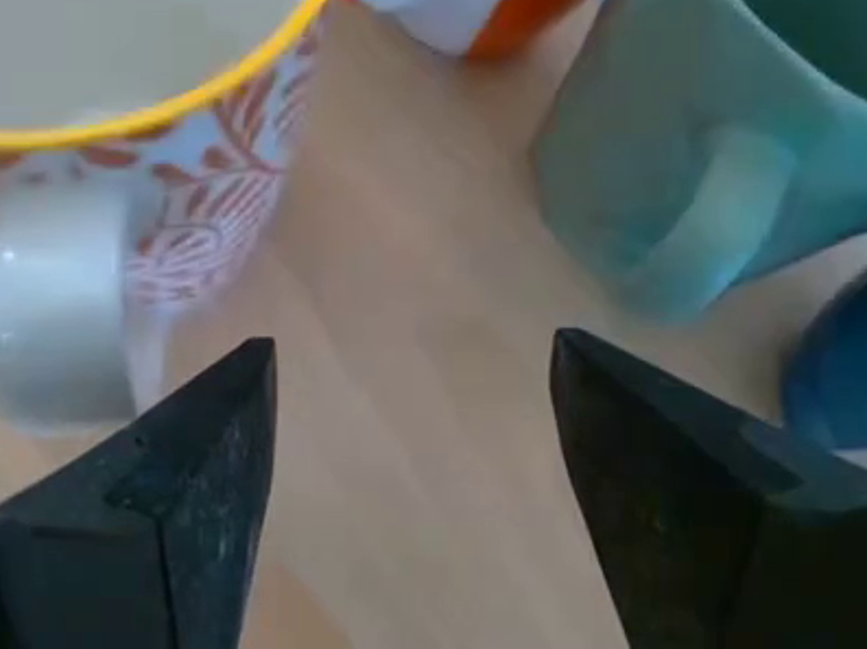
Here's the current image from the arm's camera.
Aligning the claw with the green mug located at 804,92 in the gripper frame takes 0.073 m right and 0.039 m up.
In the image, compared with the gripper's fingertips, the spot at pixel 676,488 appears lower.
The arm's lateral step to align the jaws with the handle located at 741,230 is 0.069 m right.
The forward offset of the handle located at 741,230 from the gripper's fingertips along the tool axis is 0.040 m.
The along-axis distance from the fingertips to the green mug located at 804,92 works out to 0.036 m.
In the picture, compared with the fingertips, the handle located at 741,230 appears higher.
